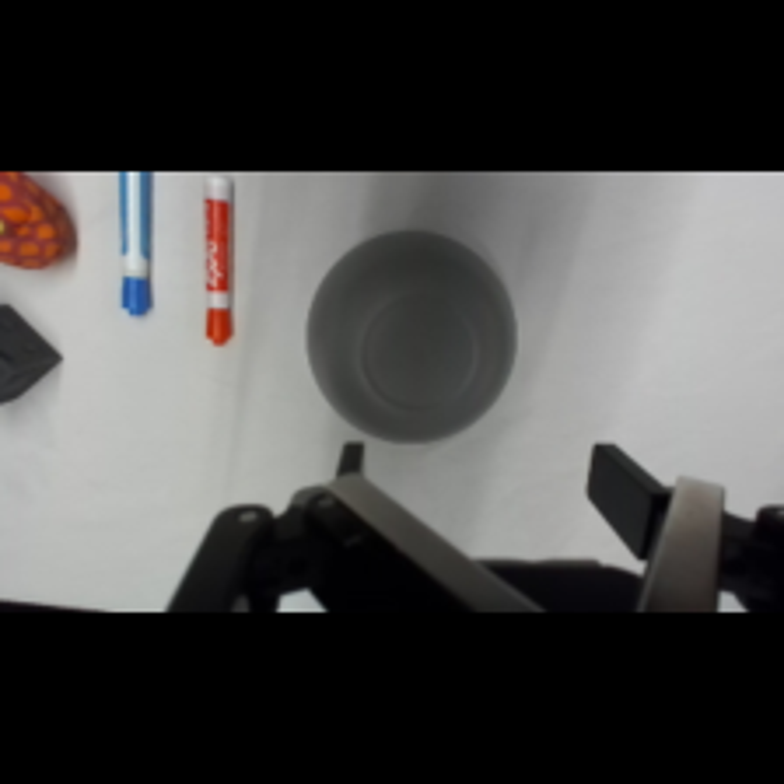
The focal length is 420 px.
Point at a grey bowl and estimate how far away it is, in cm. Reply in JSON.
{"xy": [411, 337], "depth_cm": 29.6}
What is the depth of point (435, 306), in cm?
29.4
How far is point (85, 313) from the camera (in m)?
0.335
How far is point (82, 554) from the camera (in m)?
0.389
